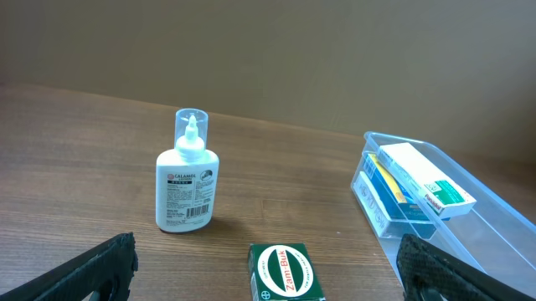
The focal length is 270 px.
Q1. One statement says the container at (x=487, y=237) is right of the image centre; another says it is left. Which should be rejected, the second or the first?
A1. the second

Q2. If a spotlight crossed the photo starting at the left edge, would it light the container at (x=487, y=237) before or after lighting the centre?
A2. after

